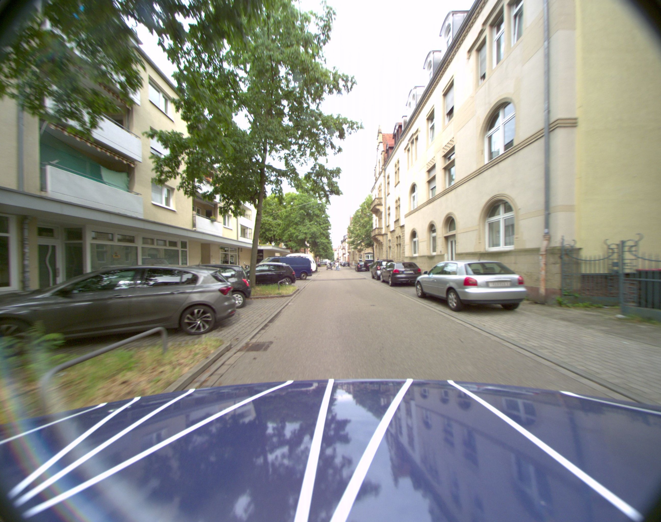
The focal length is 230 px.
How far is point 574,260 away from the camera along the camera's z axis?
21.4 ft

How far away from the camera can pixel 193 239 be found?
1414cm

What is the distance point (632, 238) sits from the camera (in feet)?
21.3

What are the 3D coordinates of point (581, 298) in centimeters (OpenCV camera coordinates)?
(697, 98, 649)

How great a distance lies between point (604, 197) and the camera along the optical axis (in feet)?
21.3

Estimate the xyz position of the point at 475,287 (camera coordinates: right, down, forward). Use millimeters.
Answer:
(3653, 601, 5886)

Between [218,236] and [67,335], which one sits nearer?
[67,335]

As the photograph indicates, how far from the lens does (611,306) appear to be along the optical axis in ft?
20.9

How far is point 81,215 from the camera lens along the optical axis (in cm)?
769

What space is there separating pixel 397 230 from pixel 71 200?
21695mm

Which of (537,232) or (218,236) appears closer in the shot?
(537,232)

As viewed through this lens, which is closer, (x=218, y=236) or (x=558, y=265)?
(x=558, y=265)

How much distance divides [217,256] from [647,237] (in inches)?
894

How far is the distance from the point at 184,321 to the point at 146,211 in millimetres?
10709

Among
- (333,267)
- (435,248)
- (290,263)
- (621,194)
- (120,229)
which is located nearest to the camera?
(621,194)

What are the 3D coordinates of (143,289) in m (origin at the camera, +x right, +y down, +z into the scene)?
(-3.88, 0.52, 4.77)

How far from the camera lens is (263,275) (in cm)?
1295

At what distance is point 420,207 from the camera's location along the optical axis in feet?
55.7

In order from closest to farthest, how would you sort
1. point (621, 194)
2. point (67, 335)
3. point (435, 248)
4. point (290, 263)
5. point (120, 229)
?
point (67, 335)
point (621, 194)
point (120, 229)
point (435, 248)
point (290, 263)

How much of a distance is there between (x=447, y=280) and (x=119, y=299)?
7773mm

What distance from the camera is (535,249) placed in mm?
7510

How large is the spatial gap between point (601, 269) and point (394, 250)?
58.3ft

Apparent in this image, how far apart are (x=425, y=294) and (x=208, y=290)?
7019mm
